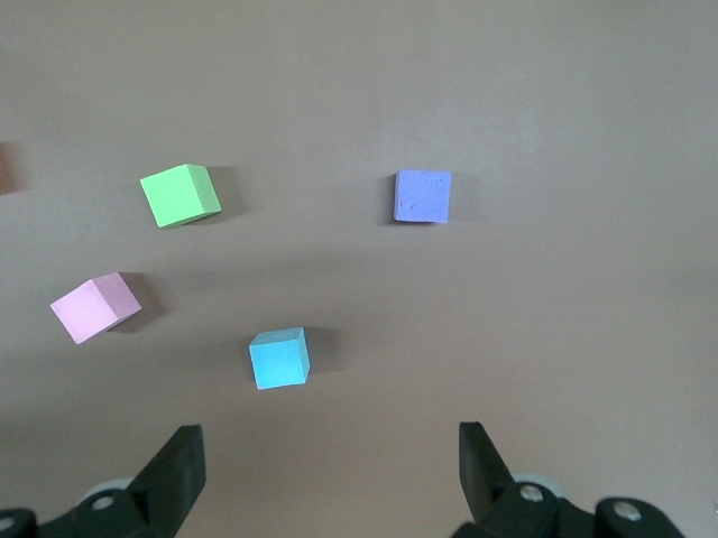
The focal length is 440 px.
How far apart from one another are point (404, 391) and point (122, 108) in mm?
525

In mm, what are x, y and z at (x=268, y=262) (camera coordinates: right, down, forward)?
(-124, -11, 577)

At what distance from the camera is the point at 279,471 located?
62.2 cm

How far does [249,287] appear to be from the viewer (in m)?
0.583

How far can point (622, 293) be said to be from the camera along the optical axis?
0.578 m

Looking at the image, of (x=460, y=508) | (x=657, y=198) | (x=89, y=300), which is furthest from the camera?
(x=460, y=508)

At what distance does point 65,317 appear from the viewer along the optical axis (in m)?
0.527

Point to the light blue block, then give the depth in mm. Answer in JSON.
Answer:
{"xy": [279, 356], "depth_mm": 531}

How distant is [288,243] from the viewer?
573 millimetres

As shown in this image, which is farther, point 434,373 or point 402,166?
point 434,373

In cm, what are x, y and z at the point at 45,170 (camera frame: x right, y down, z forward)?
(-41.2, -13.0, 56.0)

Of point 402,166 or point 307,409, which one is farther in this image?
point 307,409

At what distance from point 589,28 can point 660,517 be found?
60.0cm

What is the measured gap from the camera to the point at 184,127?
0.552 meters

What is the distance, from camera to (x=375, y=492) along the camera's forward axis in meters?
0.626

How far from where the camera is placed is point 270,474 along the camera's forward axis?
2.045ft

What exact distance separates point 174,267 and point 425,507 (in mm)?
493

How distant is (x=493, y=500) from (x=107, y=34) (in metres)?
0.654
